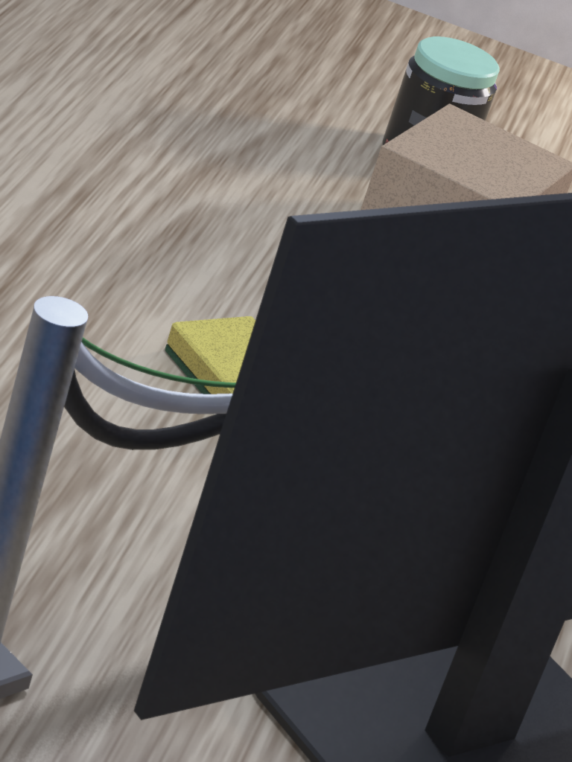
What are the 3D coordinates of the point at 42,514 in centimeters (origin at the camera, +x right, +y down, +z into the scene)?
(-16.1, 8.8, 153.6)

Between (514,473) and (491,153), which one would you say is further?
(491,153)

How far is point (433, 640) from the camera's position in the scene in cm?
138.8

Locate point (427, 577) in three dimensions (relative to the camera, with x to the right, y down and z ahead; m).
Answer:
(0.082, 0.114, 1.346)

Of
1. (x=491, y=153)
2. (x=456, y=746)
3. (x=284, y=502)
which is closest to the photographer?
(x=284, y=502)

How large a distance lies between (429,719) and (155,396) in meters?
0.273

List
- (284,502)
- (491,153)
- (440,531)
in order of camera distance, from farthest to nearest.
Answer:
(491,153)
(440,531)
(284,502)

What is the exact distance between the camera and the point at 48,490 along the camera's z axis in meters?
1.561

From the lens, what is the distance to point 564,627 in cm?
159.1

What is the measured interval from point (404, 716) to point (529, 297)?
0.326 metres

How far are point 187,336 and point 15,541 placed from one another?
17.25 inches

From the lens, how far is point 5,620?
135.3cm

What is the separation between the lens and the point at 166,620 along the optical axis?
1239 mm

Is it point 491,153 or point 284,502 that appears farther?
point 491,153

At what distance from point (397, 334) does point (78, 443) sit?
0.467 meters

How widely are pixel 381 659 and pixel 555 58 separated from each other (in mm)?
1229

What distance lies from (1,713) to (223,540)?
0.732ft

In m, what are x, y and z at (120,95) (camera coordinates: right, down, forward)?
(-0.150, -0.258, 2.107)

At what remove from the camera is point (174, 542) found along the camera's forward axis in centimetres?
155.1

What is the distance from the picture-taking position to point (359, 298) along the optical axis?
1.168 meters

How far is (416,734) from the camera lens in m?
1.433

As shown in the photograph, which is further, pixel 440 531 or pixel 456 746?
pixel 456 746

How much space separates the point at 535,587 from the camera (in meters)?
1.367
